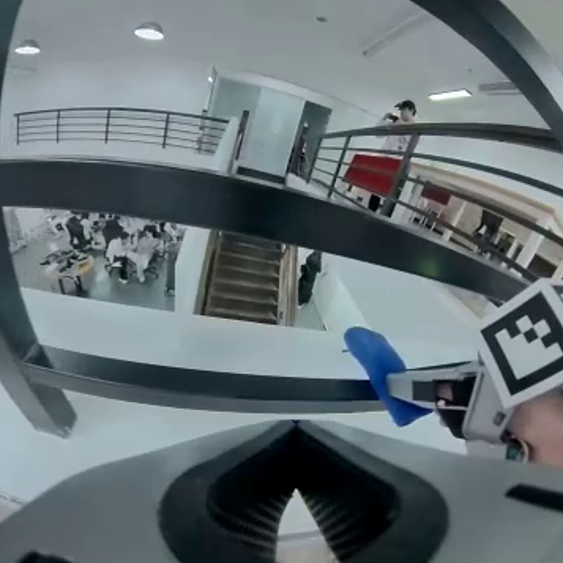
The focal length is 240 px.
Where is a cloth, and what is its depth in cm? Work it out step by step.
Pixel: (376, 368)
Edge pixels: (369, 383), (403, 361)
Size in the image = √((403 − 369)² + (383 − 361)²) = 40 px
Actual size ≈ 4.8 cm
Distance from the camera = focal length × actual size / size in the image = 240 × 4.8 / 40 = 28.8 cm
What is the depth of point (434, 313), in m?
1.087
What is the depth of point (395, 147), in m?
2.635
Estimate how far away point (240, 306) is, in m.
4.011
